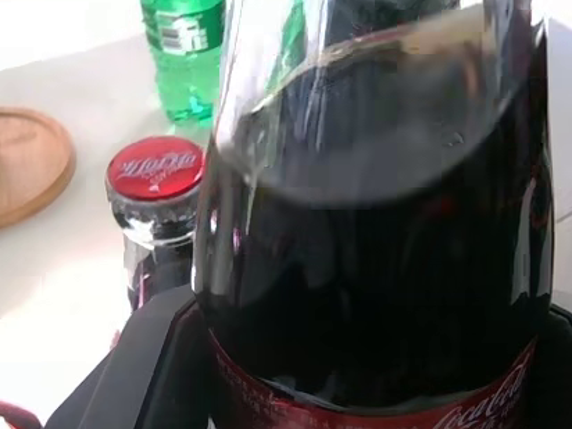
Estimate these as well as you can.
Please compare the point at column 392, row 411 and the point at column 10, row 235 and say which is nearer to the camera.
The nearer one is the point at column 392, row 411.

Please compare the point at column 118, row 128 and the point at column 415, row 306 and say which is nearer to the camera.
The nearer one is the point at column 415, row 306.

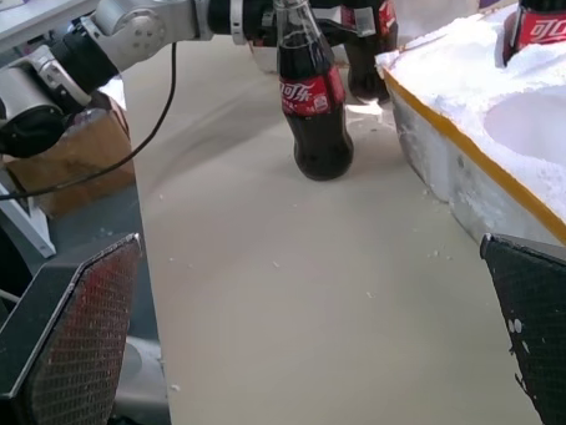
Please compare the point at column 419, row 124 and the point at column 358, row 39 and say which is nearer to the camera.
The nearer one is the point at column 419, row 124.

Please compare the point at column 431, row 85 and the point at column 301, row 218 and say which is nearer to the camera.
The nearer one is the point at column 431, row 85.

